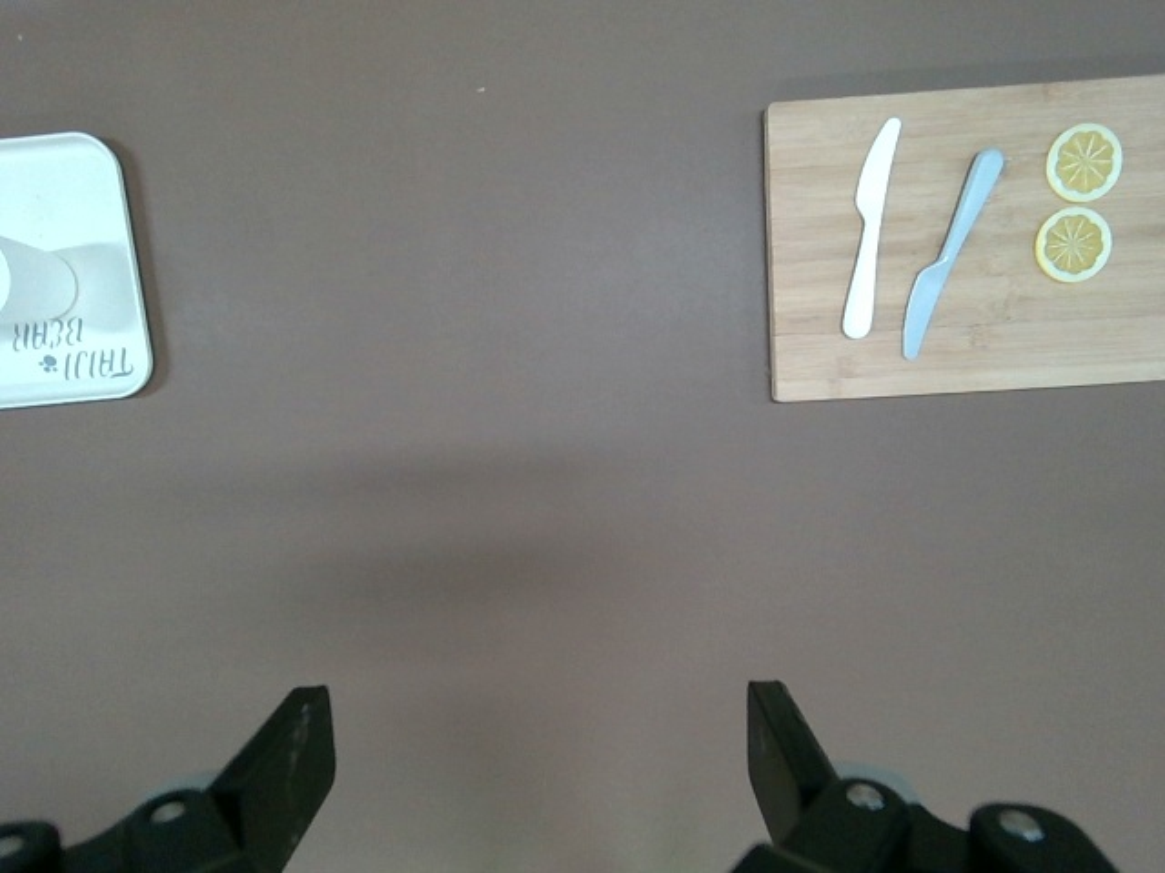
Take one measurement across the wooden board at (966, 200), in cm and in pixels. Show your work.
Actual span: about 23.9 cm
Edge pixels: (961, 90), (977, 390)
Apparent span = sqrt((977 - 961)^2 + (390 - 90)^2) = 300 px
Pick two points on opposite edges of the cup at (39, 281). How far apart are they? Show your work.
Actual span: about 5.6 cm
Edge pixels: (39, 250), (39, 319)
Apparent span = 319 - 250 = 69 px
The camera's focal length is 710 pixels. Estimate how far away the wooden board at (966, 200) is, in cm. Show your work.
Distance from the camera = focal length * actual span / apparent span = 710 * 23.9 / 300 = 56.6 cm
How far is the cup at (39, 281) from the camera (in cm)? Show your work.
Distance from the camera = focal length * actual span / apparent span = 710 * 5.6 / 69 = 57.6 cm
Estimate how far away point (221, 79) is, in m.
0.577
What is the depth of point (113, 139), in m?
0.586
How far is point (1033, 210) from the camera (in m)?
0.562
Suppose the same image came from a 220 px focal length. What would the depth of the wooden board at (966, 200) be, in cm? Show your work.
Distance from the camera = focal length * actual span / apparent span = 220 * 23.9 / 300 = 17.5 cm
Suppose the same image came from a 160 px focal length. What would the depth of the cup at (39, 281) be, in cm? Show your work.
Distance from the camera = focal length * actual span / apparent span = 160 * 5.6 / 69 = 13.0 cm
